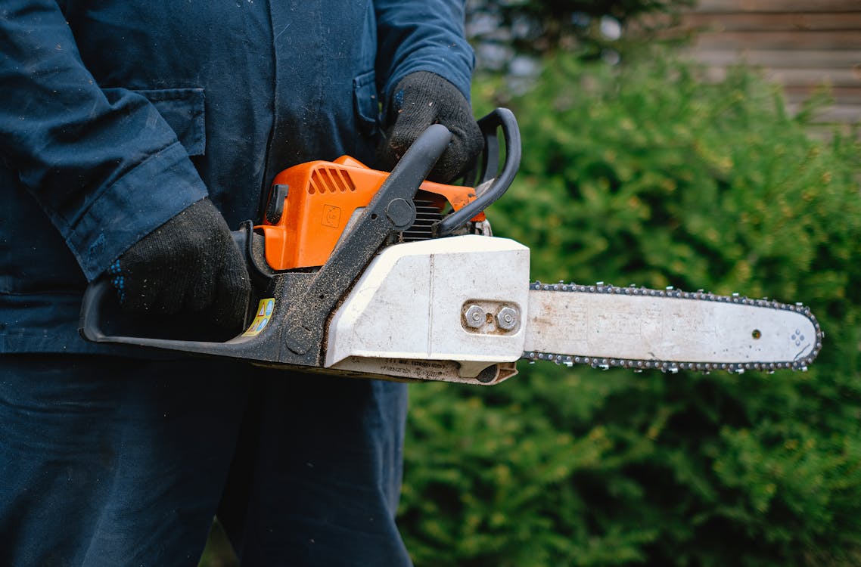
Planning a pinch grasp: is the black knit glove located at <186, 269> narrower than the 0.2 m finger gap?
Yep.
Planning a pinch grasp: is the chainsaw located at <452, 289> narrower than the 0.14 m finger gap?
Nope.
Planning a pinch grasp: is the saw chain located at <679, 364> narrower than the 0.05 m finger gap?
Nope.
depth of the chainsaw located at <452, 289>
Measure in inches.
Estimated at 36.1 in.
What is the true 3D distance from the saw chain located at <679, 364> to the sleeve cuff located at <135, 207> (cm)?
Looks like 56.5 cm.
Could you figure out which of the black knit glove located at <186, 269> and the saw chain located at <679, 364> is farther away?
Farther: the saw chain
